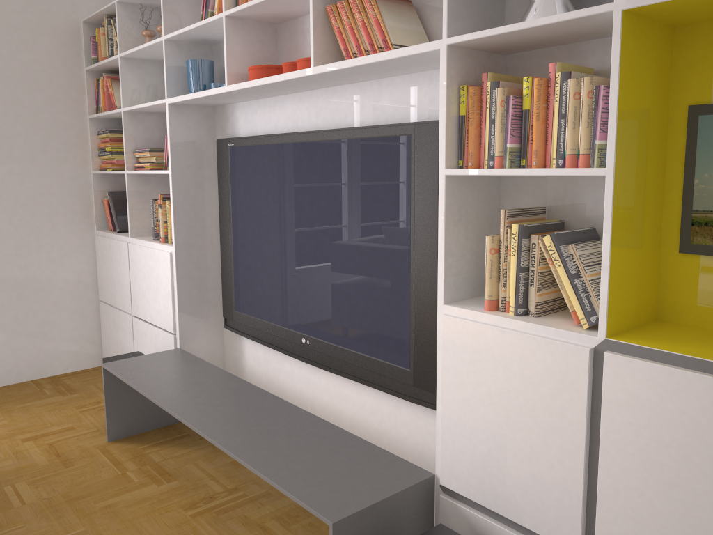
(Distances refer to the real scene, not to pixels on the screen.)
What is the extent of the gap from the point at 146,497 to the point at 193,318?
1089 mm

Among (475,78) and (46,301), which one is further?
(46,301)

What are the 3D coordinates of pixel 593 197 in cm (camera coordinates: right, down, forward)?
(71, -17, 184)

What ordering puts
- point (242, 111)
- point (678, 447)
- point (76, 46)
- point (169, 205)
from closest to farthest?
point (678, 447), point (242, 111), point (169, 205), point (76, 46)

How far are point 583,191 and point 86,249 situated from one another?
370cm

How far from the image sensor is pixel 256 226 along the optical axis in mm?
3163

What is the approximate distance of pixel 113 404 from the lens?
3314 millimetres

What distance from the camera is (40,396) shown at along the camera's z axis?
13.1 ft

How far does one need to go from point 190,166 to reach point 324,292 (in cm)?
125

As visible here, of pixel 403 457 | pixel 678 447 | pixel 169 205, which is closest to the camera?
pixel 678 447

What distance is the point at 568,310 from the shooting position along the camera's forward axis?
6.13ft

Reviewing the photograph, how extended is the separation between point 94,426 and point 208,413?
51.8 inches

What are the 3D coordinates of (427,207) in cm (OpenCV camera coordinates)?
(26, -17, 224)

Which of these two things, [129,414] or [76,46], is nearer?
[129,414]

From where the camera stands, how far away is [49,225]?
4.29 m

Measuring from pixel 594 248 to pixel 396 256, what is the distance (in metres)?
0.84

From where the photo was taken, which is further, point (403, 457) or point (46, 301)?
point (46, 301)

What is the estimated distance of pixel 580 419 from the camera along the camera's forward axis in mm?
1607

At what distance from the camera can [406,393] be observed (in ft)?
8.03

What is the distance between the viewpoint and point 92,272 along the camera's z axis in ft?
14.8

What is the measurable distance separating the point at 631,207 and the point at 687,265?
0.26 metres

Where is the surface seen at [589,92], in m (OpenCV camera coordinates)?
(0.59, -0.41, 1.56)

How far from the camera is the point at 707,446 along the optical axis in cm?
137
